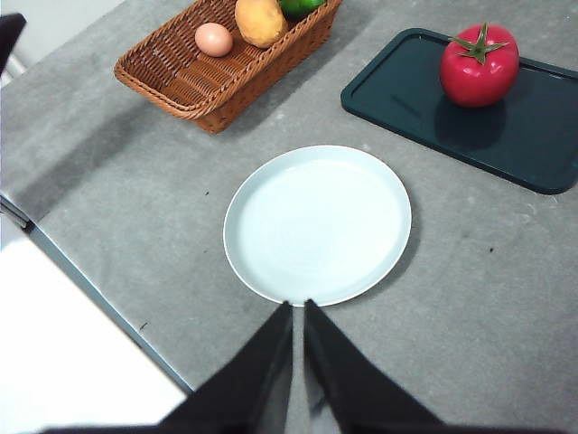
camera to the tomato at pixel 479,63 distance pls 39.7 cm, roughly.
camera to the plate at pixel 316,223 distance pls 41.1 cm, roughly.
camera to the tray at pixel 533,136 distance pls 41.2 cm, roughly.
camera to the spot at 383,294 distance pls 36.0 cm, roughly.
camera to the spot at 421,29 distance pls 53.4 cm, roughly.
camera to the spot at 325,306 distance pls 35.3 cm, roughly.
